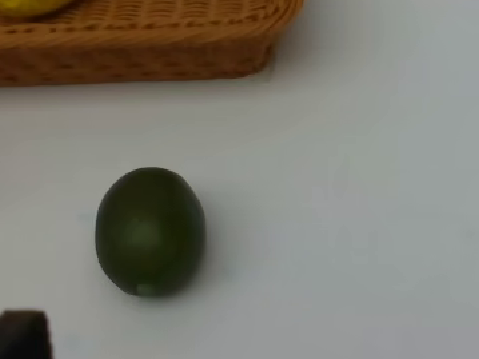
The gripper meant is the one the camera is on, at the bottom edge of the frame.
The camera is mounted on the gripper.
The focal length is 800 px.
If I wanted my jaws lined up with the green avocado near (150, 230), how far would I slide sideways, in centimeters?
8.5 cm left
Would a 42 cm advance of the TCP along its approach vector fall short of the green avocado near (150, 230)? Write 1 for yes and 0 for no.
0
